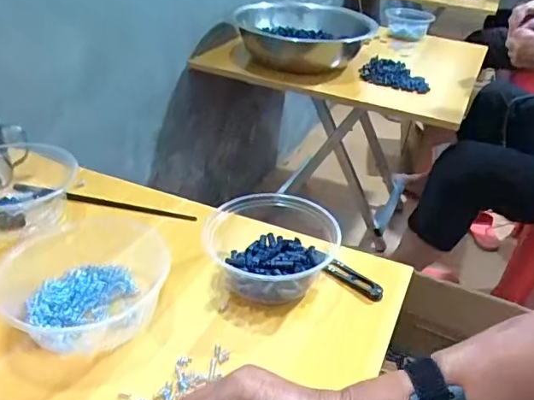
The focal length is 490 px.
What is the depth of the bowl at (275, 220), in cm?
50.7
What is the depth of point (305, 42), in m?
0.973
